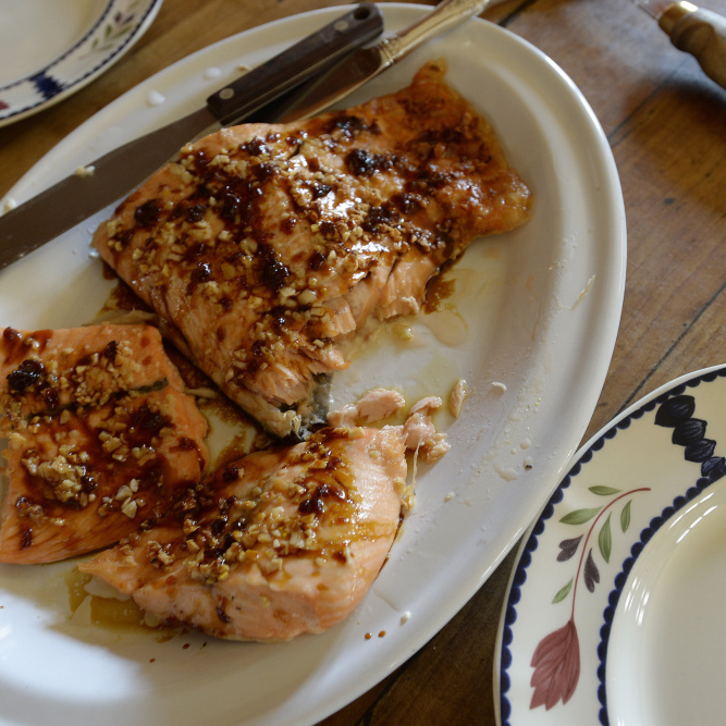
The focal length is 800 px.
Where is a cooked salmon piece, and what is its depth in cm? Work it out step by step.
Position in the image: (308, 238)
Edge pixels: (158, 317), (494, 137)
Size in the image = sqrt((494 - 158)^2 + (317 - 137)^2) = 381 px
Physical size ≈ 17.0 cm
Depth = focal length * physical size / size in the image = 800 * 17.0 / 381 = 35.7 cm
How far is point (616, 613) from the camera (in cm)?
27.5
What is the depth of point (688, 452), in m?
0.290
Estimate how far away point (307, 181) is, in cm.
35.6
